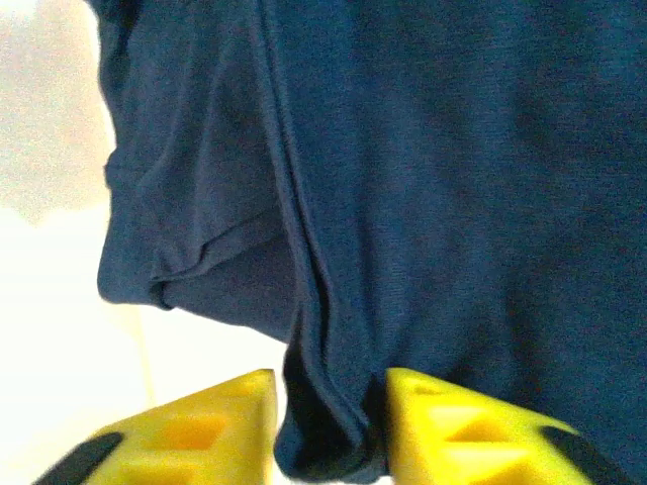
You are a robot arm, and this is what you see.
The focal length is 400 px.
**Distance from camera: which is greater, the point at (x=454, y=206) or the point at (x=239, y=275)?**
point at (x=239, y=275)

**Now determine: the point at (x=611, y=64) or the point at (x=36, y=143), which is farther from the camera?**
point at (x=36, y=143)

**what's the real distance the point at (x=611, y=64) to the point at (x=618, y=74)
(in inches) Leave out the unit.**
0.1

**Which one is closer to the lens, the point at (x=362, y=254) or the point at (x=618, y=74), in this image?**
point at (x=618, y=74)

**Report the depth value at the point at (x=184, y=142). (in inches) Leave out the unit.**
6.8

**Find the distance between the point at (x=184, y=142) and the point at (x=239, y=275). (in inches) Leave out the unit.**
2.5

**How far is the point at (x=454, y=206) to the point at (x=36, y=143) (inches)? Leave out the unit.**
12.6

